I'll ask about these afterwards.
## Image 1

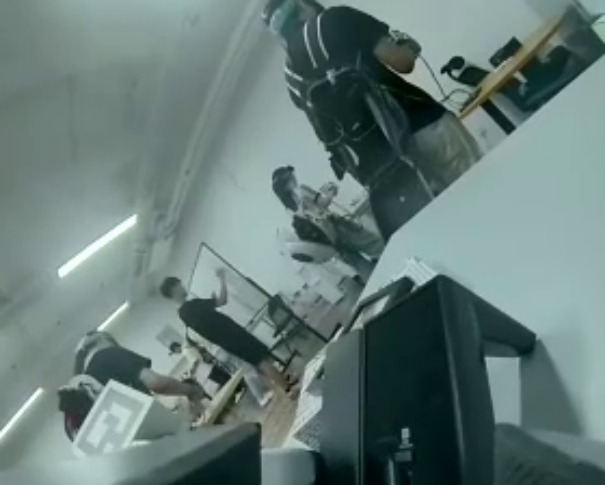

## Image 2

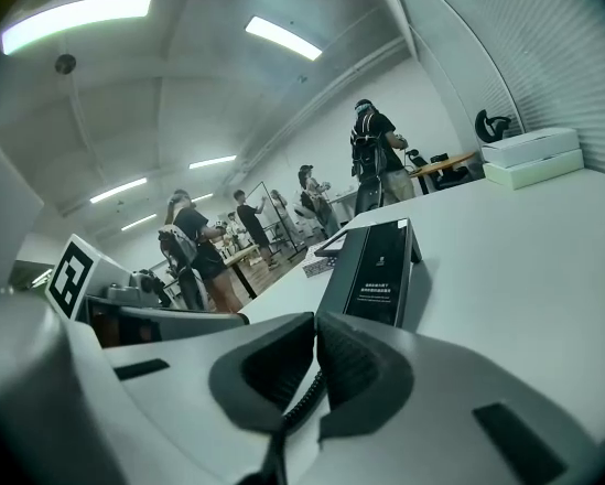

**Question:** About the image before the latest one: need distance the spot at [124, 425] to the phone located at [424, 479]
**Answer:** 20 cm

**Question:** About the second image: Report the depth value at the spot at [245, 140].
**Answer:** 372 cm

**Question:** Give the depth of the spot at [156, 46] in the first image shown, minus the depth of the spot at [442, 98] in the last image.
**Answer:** 147 cm

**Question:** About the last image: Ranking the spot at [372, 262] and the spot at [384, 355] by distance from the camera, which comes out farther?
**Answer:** The spot at [372, 262]

